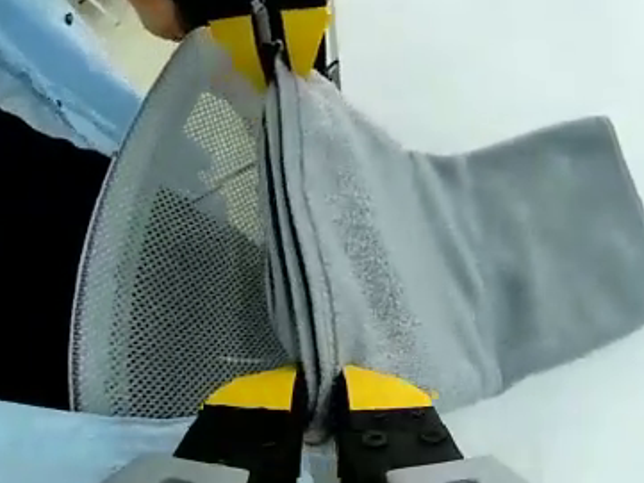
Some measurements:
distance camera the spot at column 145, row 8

55.5 centimeters

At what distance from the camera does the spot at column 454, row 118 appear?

31.9 centimeters

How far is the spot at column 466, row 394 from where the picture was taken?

22.1 centimeters

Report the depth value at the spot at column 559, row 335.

23.1 centimeters

